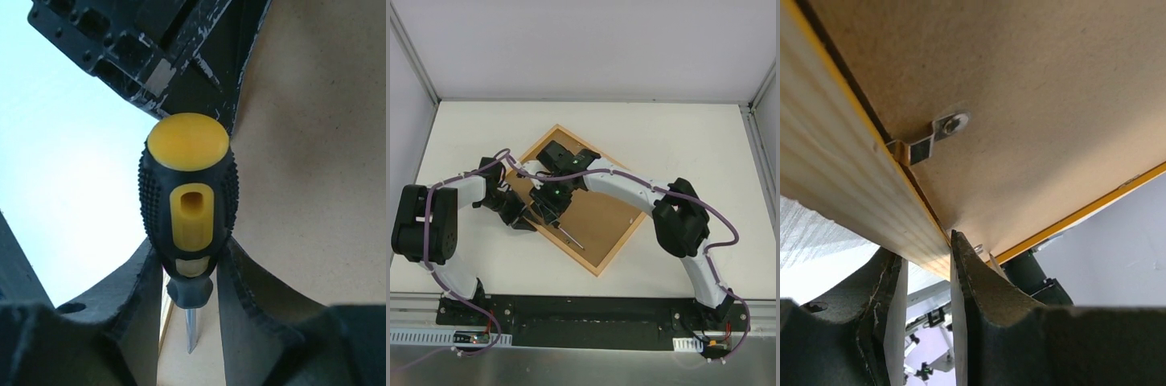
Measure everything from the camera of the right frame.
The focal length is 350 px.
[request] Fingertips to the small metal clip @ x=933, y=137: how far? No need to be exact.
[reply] The fingertips are 7 cm from the small metal clip @ x=933, y=137.
